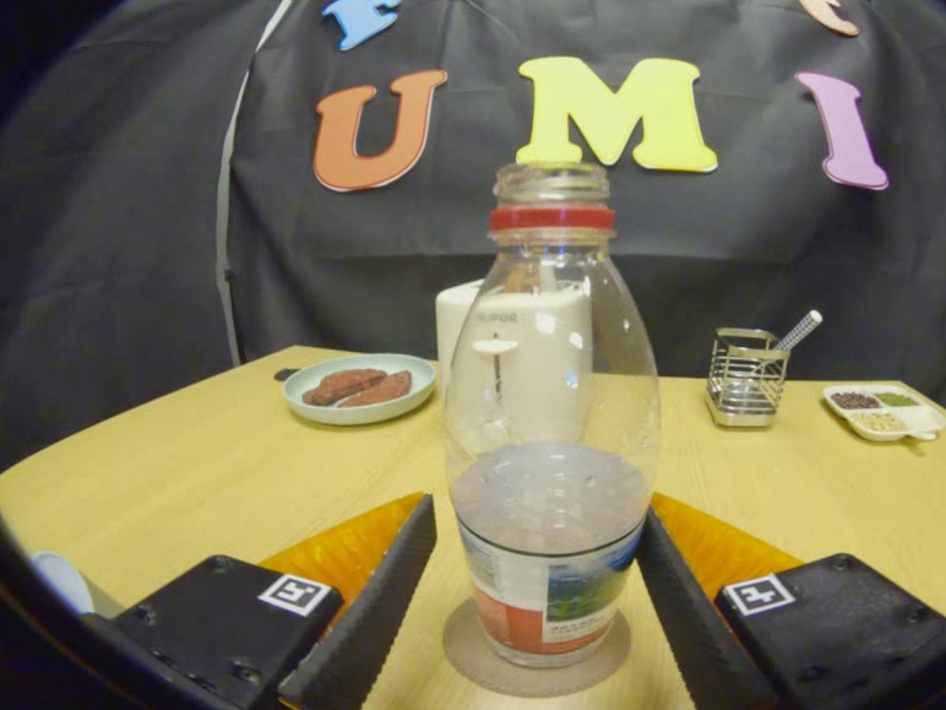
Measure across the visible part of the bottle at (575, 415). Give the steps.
Actual size ≈ 5.8 cm
Edges: (444, 415), (658, 415)
Size in the image = 658 − 444 = 214 px
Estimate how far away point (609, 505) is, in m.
0.098
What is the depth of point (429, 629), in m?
0.148
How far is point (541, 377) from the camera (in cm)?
9.4
